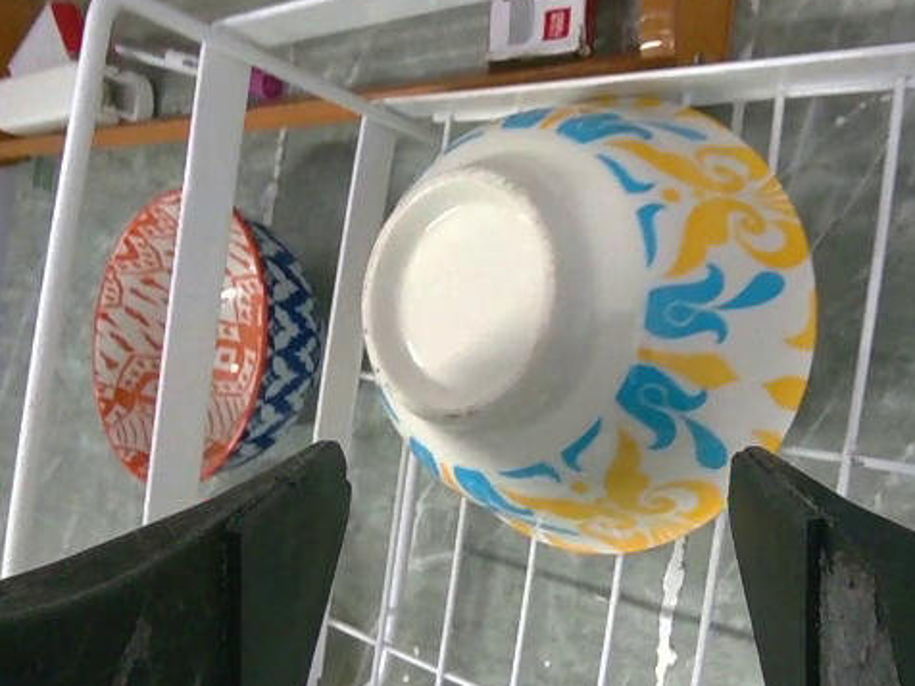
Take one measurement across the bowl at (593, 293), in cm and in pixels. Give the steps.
Actual size ≈ 10.6 cm
Opposite edges: (448, 482), (747, 144)
Apparent size = √((747 − 448)² + (482 − 144)²) = 451 px
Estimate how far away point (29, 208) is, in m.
0.486
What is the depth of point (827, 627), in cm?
9.7
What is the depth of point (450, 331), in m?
0.162
